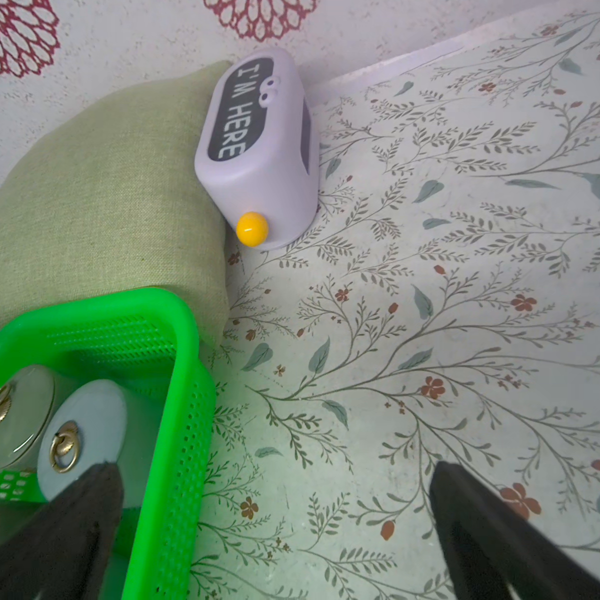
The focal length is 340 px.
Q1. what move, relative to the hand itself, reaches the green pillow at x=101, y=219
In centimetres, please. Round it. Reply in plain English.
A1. The fingertips will meet the green pillow after a gripper-frame move of 17 cm to the left, 0 cm up and 25 cm forward.

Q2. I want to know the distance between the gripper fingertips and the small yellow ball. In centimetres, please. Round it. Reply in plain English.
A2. The small yellow ball lies roughly 24 cm from the fingertips.

